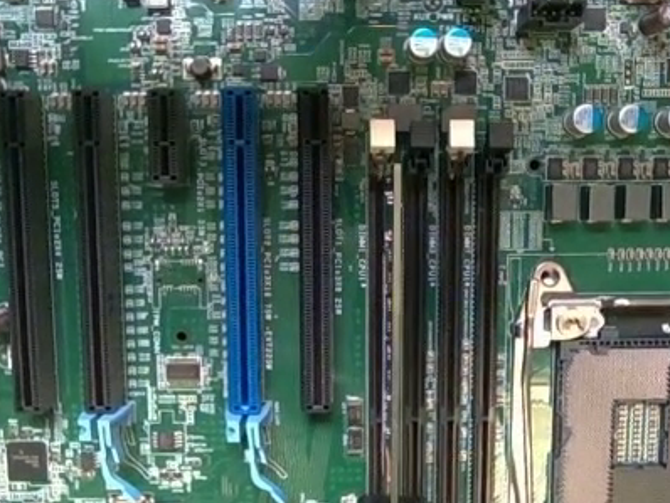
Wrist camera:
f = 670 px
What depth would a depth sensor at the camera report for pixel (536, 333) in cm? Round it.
19
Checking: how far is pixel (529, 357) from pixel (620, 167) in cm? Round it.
6
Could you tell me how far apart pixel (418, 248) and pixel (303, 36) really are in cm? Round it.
7
